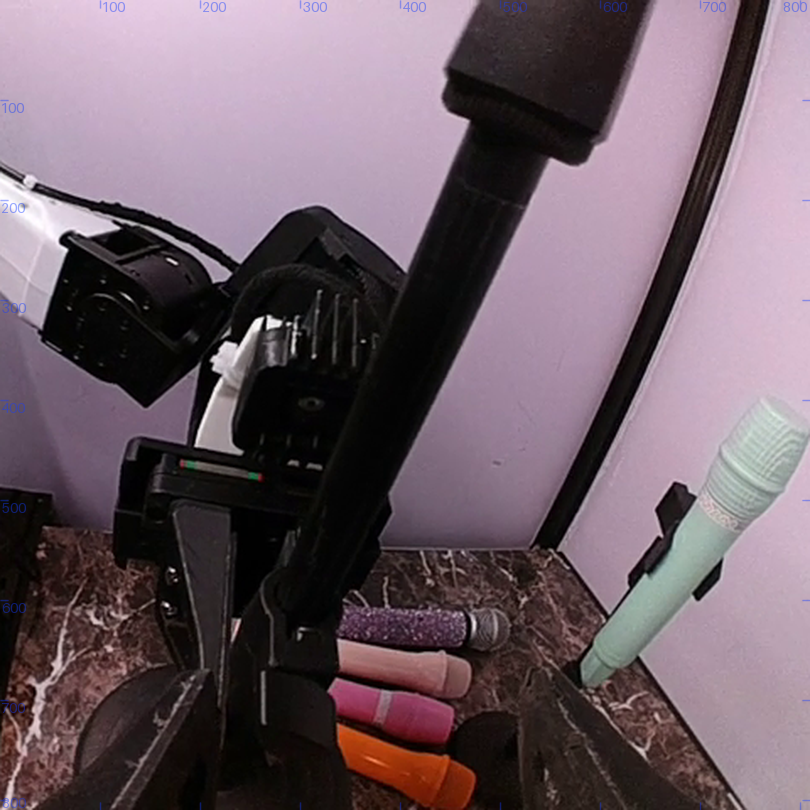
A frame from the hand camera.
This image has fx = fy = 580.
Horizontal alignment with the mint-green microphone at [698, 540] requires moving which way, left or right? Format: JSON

{"value": "right"}

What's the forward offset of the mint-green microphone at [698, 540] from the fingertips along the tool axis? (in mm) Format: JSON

{"value_mm": 161}

